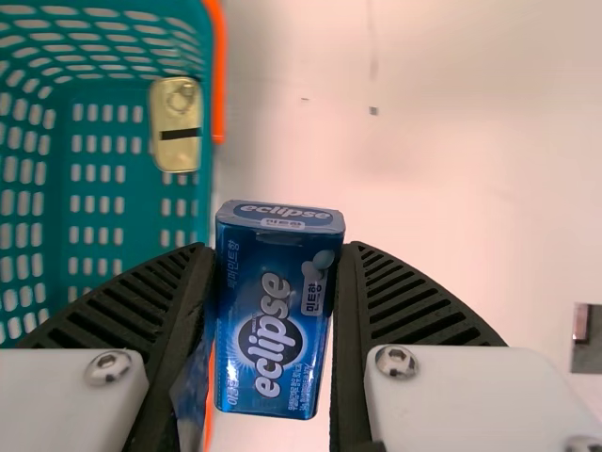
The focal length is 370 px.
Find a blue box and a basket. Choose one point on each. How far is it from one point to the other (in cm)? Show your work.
Blue box: at (278, 251), depth ≈ 11.1 cm
Basket: at (90, 209), depth ≈ 43.8 cm
Offset across the image ≈ 24.7 cm
Depth offset = 43.8 − 11.1 = 32.7 cm
Straight-line distance = √(offset across the image² + depth offset²) = √(24.7² + 32.7²) = 41.0 cm
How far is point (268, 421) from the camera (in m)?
0.309
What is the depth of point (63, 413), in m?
0.056
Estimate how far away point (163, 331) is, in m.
0.082
